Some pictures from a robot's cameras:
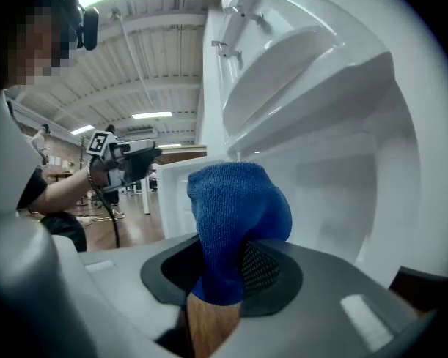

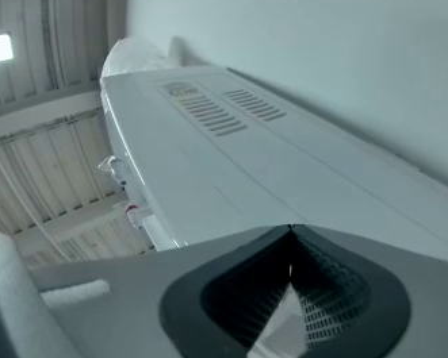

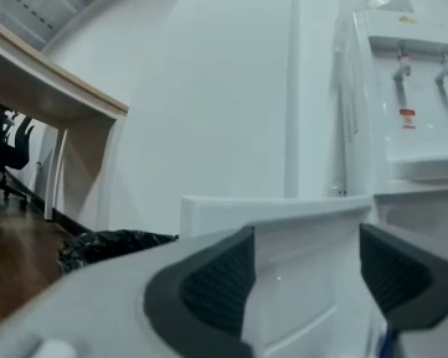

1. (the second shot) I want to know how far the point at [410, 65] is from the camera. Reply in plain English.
I'd estimate 16.5 cm.
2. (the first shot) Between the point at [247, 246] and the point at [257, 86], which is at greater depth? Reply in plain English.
The point at [257, 86] is the more distant one.
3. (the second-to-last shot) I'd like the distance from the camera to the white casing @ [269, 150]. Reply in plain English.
Estimated at 23.5 cm.
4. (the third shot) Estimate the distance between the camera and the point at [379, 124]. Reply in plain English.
Depth: 23.6 cm.
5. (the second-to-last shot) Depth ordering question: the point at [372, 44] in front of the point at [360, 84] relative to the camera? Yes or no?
Yes
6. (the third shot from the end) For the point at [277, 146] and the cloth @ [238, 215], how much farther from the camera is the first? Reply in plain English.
The point at [277, 146] is farther by 9.6 cm.
